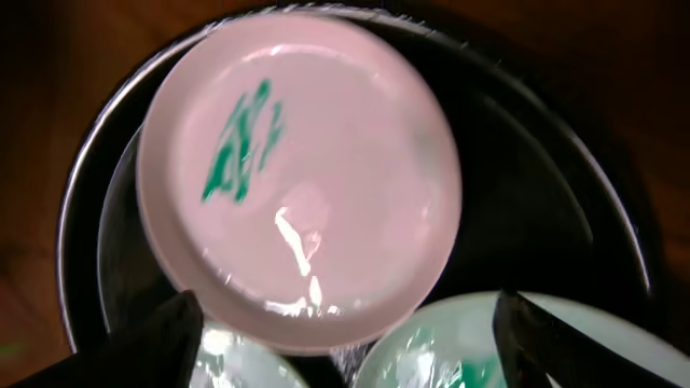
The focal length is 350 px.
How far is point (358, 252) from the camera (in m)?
0.195
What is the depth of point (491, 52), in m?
0.161
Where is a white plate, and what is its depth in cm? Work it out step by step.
Pixel: (298, 168)
Edges: (151, 105), (448, 254)
Apparent size = sqrt((448 - 151)^2 + (254 - 105)^2) = 332 px
Actual size ≈ 17.6 cm
Depth = focal length * actual size / apparent size = 350 * 17.6 / 332 = 18.6 cm
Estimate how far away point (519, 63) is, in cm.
17.2
